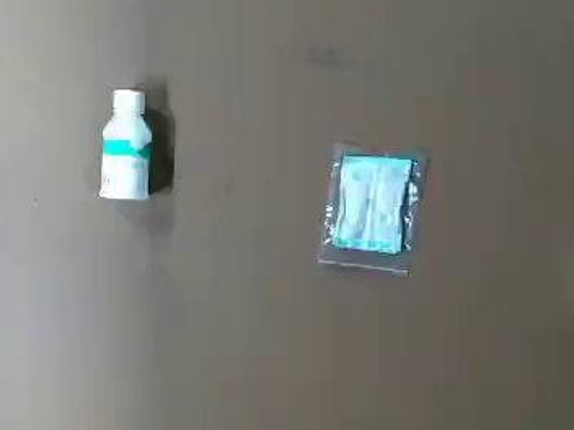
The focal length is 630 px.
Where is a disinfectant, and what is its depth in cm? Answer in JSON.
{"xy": [128, 134], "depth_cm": 57.3}
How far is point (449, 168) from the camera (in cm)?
60.6
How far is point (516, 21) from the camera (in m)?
0.58
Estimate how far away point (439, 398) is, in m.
0.64
